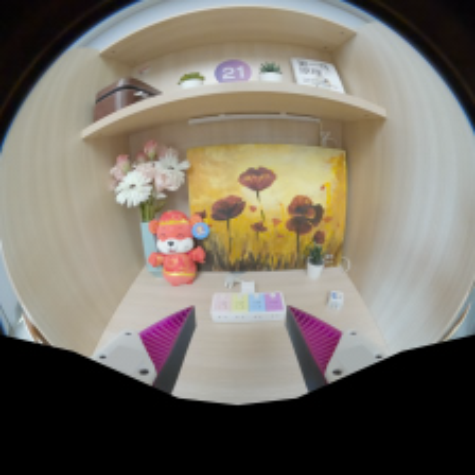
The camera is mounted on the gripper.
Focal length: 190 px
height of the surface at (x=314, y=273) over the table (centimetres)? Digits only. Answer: 2.3
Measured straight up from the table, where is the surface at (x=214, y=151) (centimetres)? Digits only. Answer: 38.4
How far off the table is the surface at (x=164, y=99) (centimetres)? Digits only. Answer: 50.9
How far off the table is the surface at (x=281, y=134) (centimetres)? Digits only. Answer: 43.0
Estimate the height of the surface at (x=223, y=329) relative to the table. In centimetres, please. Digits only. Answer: 0.0
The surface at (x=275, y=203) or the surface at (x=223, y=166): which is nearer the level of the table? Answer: surface at (x=275, y=203)
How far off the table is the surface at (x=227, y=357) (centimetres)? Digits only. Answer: 0.0
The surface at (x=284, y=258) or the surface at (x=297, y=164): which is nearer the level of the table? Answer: surface at (x=284, y=258)
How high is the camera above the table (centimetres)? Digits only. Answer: 38.5
